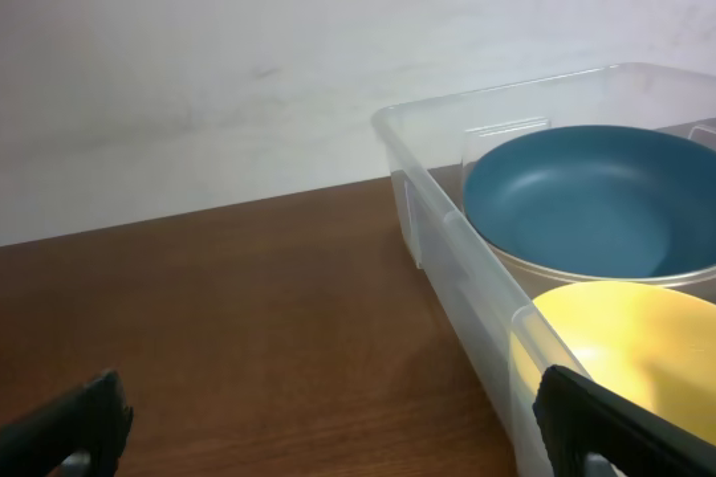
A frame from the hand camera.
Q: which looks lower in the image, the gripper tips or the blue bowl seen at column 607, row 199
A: The gripper tips
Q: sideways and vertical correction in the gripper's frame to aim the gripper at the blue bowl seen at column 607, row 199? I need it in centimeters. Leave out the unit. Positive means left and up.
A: (-24.7, -6.6)
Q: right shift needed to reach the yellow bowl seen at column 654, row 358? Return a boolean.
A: True
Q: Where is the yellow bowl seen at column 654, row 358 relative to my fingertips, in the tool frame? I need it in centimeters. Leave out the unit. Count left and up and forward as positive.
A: (-18.6, -10.0, 12.3)
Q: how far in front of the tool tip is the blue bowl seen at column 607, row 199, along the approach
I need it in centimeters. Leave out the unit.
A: 29.7
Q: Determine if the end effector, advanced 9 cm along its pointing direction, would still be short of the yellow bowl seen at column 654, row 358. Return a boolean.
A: True
